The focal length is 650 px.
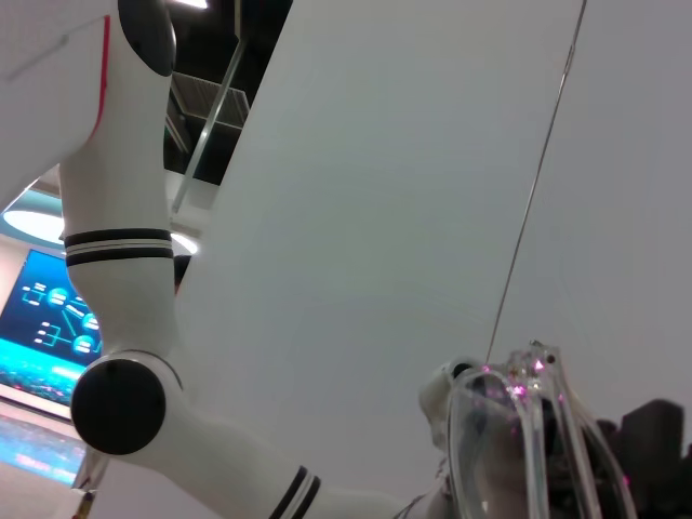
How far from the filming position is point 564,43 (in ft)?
3.04

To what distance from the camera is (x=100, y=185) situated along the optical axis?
460mm

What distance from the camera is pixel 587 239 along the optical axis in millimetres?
842

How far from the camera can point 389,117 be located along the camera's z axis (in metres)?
0.91

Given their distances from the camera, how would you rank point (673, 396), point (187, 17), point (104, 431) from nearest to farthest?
1. point (104, 431)
2. point (673, 396)
3. point (187, 17)

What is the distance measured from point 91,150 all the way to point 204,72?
4.14 meters

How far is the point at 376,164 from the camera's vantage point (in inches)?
34.79

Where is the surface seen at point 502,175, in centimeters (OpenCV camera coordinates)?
(19.8, -11.6, 87.5)

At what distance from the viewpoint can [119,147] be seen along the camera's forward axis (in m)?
0.46

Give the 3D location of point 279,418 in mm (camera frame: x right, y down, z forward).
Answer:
(-88, 186, 780)

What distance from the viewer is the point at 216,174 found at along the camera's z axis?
4280mm

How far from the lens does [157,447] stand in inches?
18.05

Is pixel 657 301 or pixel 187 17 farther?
pixel 187 17

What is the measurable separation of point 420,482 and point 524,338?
0.21 metres

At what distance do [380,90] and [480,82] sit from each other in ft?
0.46

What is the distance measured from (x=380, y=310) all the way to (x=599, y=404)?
0.28 metres

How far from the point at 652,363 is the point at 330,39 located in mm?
607

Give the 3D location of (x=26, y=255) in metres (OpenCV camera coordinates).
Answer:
(-2.563, -0.051, 5.183)

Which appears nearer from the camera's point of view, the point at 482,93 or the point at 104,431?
the point at 104,431

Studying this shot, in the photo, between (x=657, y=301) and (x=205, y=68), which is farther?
(x=205, y=68)

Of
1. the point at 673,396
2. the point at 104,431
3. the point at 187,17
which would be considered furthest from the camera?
the point at 187,17

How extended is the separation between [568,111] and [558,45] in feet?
0.34

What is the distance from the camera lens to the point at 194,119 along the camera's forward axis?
4.63 m
